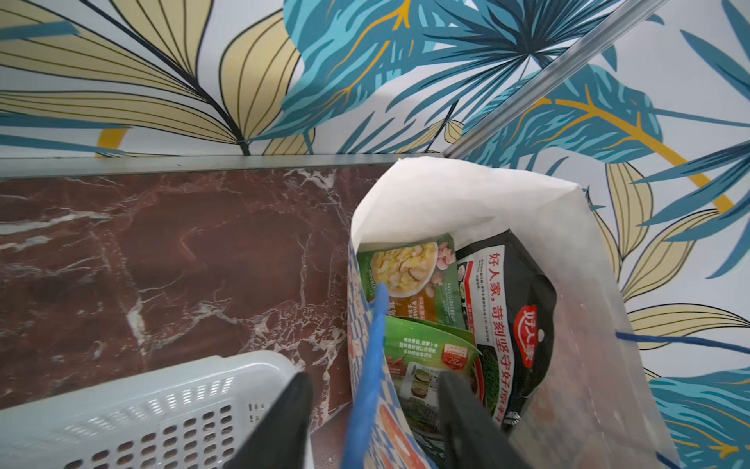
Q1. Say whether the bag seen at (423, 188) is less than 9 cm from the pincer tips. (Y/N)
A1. N

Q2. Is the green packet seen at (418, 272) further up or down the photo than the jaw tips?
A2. up

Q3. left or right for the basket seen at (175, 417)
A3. left

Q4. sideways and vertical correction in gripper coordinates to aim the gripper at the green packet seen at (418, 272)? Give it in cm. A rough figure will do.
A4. 6 right and 12 down

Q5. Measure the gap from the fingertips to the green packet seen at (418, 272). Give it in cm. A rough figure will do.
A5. 27

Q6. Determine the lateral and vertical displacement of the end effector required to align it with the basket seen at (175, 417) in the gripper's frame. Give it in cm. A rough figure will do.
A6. 19 left and 17 down

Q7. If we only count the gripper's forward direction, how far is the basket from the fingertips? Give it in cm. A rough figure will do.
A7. 9

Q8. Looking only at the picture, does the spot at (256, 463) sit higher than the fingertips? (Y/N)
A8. N

